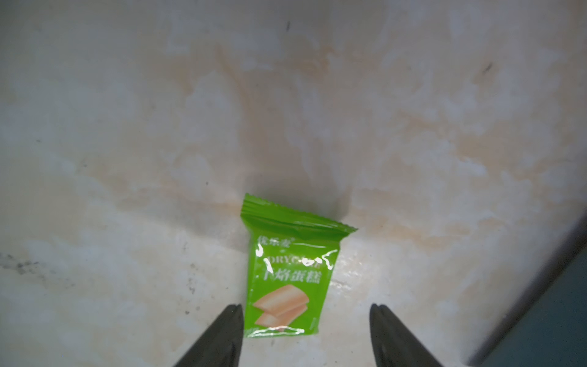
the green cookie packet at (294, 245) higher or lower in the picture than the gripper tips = higher
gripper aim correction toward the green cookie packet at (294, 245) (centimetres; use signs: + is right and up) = [-0.1, +2.1]
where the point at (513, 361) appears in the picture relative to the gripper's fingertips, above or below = below
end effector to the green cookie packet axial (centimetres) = 1.4
